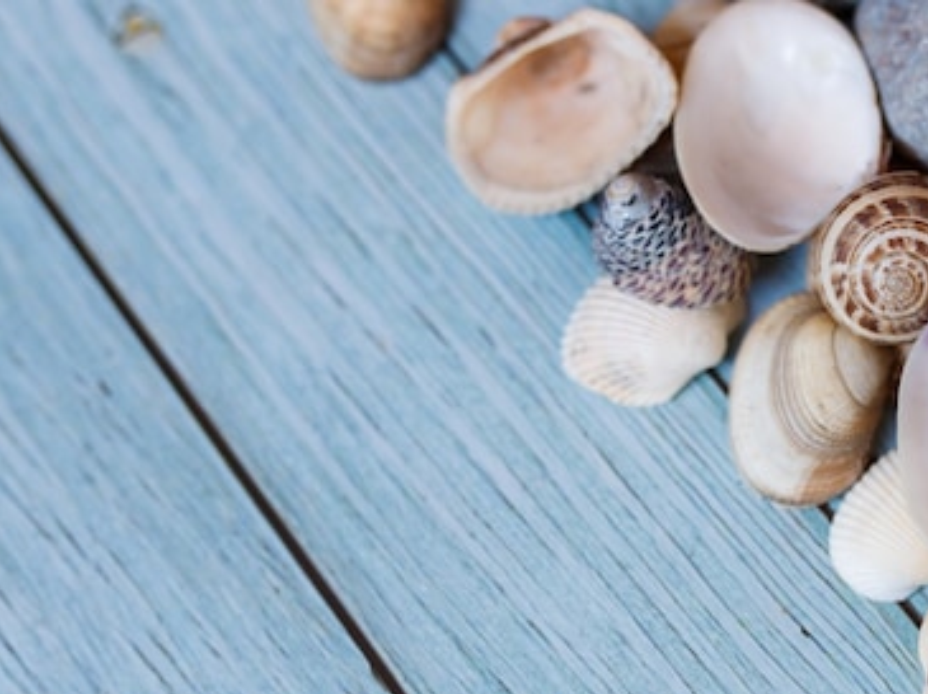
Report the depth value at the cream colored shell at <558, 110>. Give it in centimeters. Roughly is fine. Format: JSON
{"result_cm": 32}
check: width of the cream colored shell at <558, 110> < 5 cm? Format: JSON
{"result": true}
